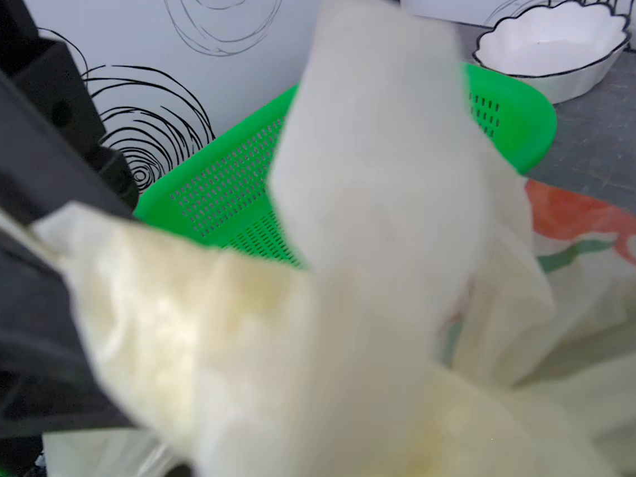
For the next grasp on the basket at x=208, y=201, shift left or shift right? left
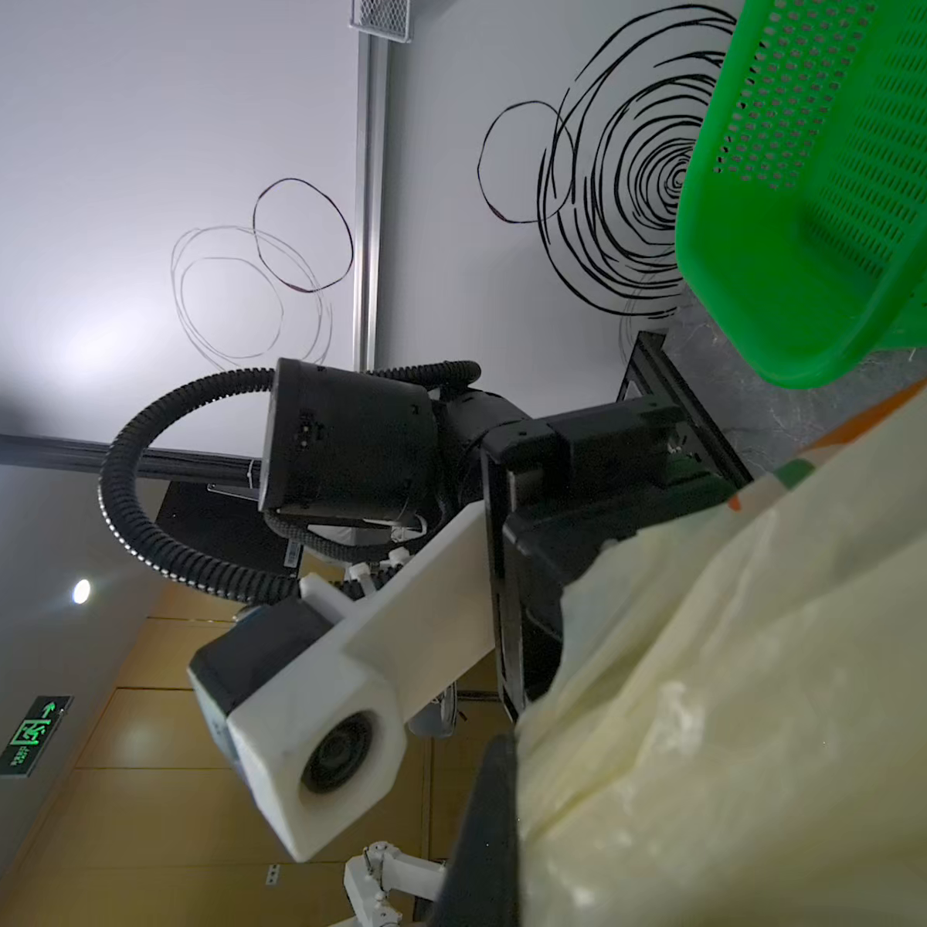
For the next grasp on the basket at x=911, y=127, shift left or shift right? right
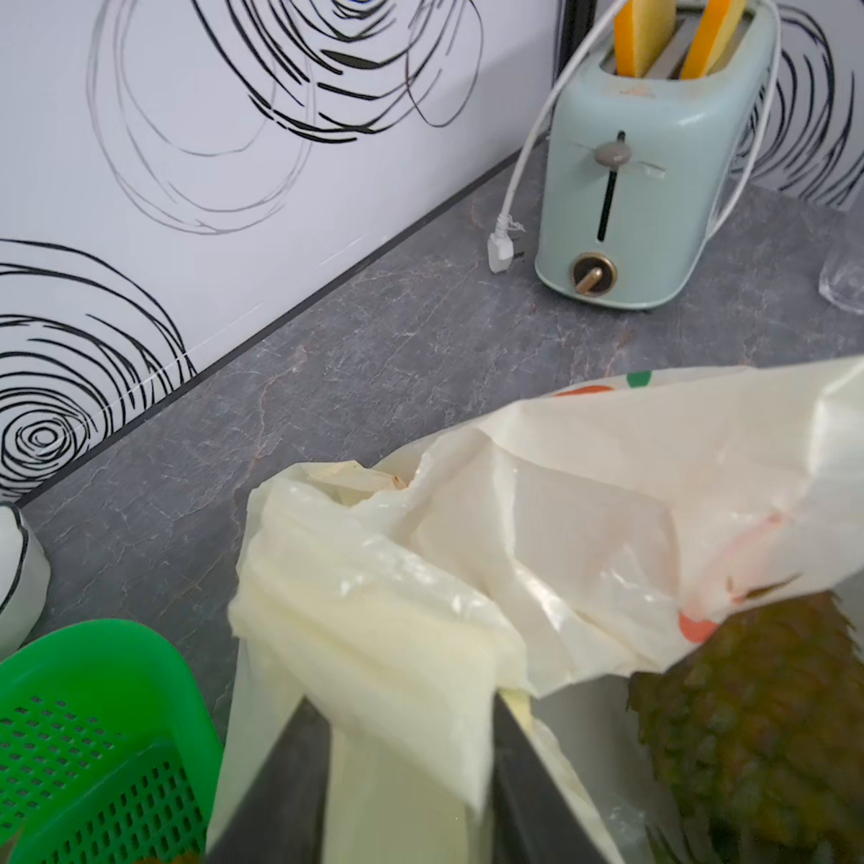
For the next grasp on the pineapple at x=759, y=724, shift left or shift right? right
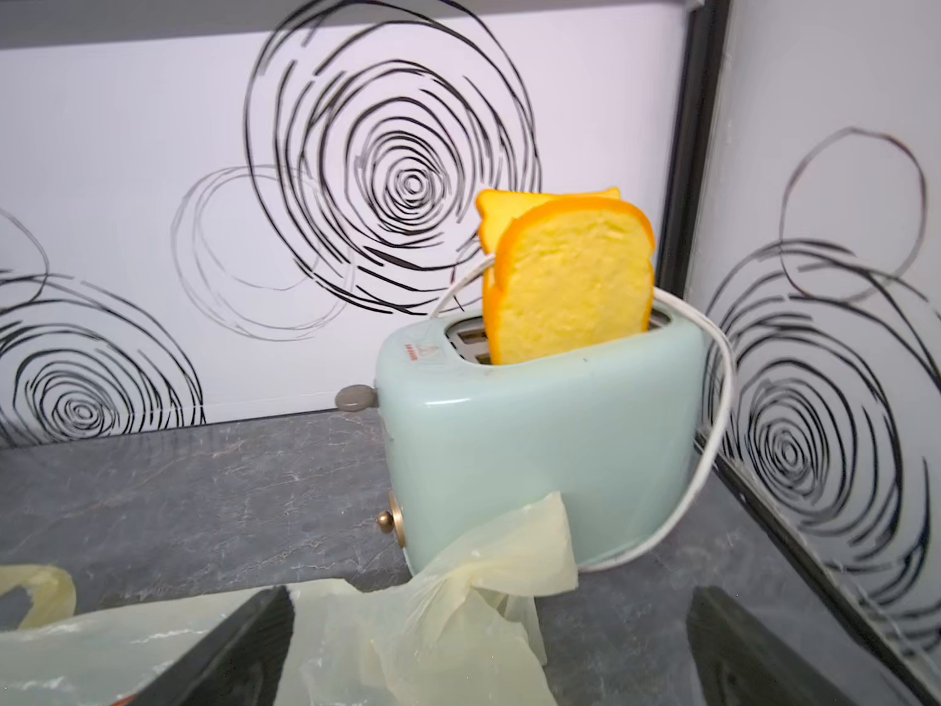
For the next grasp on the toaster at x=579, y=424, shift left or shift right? right
